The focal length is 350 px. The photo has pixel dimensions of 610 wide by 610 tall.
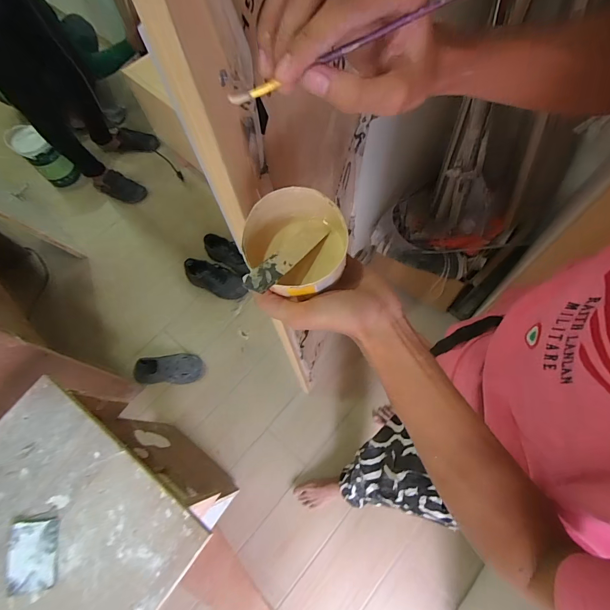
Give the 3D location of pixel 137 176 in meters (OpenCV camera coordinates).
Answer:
(-0.793, -0.602, 1.714)

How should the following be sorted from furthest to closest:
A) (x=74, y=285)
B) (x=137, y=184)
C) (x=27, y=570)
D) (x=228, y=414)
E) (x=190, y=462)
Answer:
(x=137, y=184) → (x=74, y=285) → (x=228, y=414) → (x=190, y=462) → (x=27, y=570)

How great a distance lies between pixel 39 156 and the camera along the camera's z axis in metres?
1.627

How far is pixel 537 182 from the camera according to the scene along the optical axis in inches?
42.03

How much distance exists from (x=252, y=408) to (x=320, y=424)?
0.258m

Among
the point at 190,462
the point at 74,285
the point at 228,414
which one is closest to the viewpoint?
the point at 190,462

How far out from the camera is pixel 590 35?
267mm

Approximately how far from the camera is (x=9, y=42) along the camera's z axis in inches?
46.42

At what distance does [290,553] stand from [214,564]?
0.810 ft

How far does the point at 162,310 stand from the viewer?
4.903 feet

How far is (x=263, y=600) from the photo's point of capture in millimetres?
1048

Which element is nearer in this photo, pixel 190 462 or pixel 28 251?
pixel 190 462

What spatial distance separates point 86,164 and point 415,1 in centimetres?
186.8

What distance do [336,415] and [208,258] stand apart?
852 millimetres

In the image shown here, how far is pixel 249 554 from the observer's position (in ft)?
3.640

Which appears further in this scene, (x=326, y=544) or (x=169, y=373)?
(x=169, y=373)

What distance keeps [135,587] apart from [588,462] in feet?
2.277

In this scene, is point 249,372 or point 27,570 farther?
point 249,372

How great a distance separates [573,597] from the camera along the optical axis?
0.708 ft

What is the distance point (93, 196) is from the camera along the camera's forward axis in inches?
68.43

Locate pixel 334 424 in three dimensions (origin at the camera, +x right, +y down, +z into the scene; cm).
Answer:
(10.8, 43.2, 123.6)

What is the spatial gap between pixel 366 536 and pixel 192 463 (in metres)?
0.609

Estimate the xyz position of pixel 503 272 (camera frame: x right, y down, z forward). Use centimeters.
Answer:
(71.3, -11.2, 124.3)
